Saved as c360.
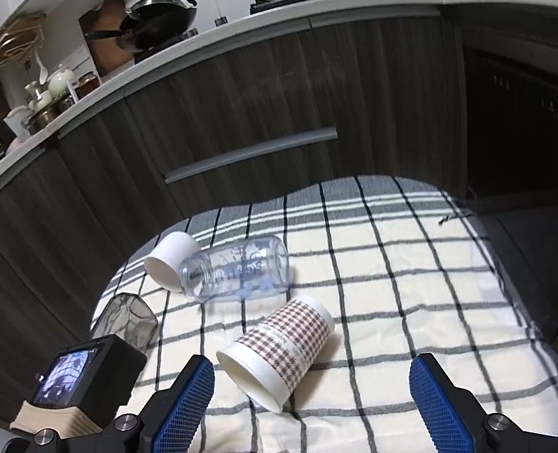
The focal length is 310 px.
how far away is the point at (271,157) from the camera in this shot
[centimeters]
97.8 cm
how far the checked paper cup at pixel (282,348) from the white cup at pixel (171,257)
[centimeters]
22.4 cm
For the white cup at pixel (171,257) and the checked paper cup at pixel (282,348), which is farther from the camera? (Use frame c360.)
the white cup
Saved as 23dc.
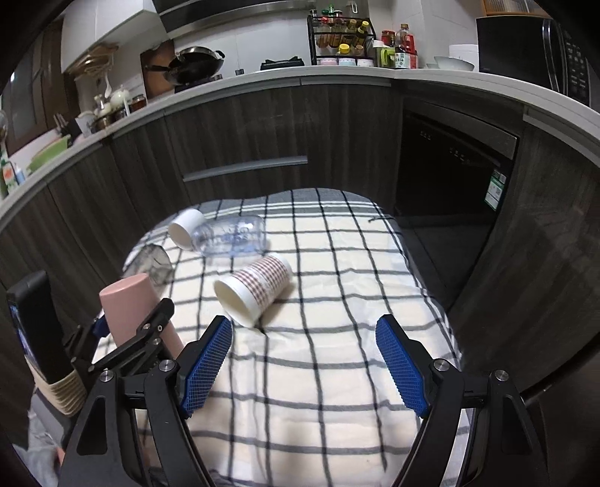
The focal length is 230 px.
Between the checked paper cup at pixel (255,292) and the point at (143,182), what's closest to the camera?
the checked paper cup at pixel (255,292)
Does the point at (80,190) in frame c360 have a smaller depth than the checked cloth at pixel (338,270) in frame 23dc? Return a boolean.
false
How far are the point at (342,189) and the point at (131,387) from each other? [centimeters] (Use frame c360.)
43.2 cm
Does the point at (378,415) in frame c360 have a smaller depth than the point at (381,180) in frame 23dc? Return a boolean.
true
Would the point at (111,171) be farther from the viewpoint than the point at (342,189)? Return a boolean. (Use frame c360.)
true
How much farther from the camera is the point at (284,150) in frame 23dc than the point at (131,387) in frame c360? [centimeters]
76.4 cm
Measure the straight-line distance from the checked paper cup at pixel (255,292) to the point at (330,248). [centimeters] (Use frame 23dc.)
17.5 cm
